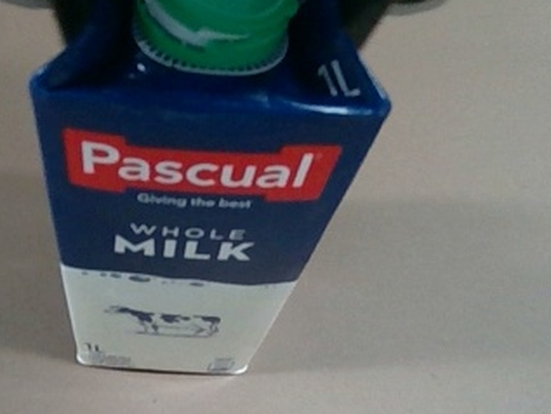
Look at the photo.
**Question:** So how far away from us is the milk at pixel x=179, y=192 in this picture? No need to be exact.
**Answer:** Approximately 14 centimeters.

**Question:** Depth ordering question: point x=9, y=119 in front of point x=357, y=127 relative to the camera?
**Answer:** No

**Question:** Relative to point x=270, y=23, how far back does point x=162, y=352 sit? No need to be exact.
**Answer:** Roughly 12 centimeters.

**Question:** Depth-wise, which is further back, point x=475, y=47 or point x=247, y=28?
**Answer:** That's point x=475, y=47.

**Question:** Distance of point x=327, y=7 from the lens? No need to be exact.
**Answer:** 13 centimeters, roughly.

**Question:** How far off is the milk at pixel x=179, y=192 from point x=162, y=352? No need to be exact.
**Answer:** My estimate is 12 centimeters.

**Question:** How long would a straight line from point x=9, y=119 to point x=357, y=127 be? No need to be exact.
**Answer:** It comes to 25 centimeters.

